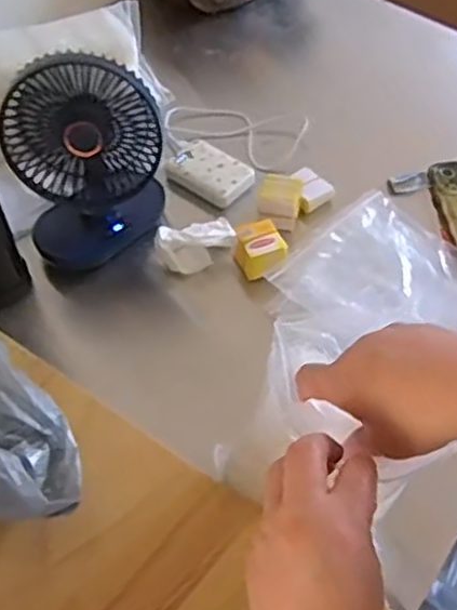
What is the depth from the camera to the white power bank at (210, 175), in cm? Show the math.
Opposite edges: (174, 154), (244, 194)
True span across the view ~ 9.4 cm
Span in pixels = sqrt((244 - 174)**2 + (194 - 154)**2) = 81 px
Focal length ~ 730 px
Depth = focal length * true span / span in pixels = 730 * 9.4 / 81 = 84.7 cm
